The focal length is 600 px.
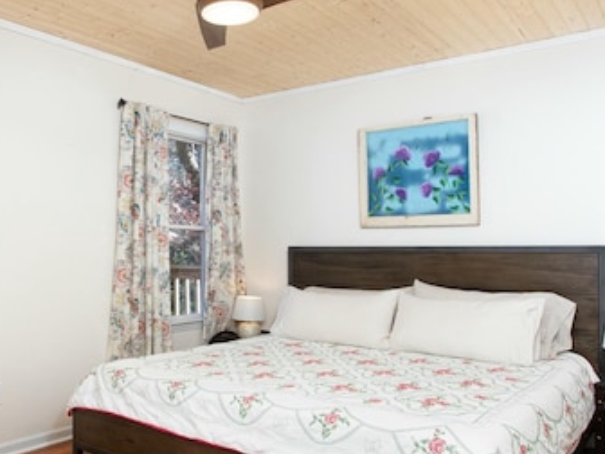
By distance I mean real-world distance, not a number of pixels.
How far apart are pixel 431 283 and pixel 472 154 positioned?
921mm

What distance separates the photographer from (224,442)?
252 cm

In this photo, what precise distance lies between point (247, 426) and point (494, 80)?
296 centimetres

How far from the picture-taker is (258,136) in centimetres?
536

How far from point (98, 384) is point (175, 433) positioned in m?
0.62

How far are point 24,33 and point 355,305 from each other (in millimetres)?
2725

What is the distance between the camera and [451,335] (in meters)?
3.61

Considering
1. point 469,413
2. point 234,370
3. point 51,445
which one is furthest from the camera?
point 51,445

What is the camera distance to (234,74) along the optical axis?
4.70m

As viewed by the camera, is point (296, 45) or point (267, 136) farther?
point (267, 136)

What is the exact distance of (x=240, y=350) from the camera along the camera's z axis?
12.2 ft

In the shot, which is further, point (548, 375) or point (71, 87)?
point (71, 87)

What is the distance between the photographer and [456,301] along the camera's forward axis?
378cm

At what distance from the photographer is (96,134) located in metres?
4.07

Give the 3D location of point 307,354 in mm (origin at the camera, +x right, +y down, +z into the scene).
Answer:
(21, 779, 3675)

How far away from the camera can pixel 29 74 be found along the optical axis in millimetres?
3673

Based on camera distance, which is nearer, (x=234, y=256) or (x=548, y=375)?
(x=548, y=375)

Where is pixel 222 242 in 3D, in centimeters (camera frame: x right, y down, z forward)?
(-68, 13, 500)

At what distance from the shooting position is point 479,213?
4.28m

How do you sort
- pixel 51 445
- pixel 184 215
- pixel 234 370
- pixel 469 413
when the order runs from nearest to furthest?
pixel 469 413 → pixel 234 370 → pixel 51 445 → pixel 184 215

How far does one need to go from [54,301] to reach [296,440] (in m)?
2.15

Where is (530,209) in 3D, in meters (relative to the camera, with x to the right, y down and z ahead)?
(1.46, -0.10, 4.14)

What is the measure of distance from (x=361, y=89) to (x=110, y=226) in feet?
7.14
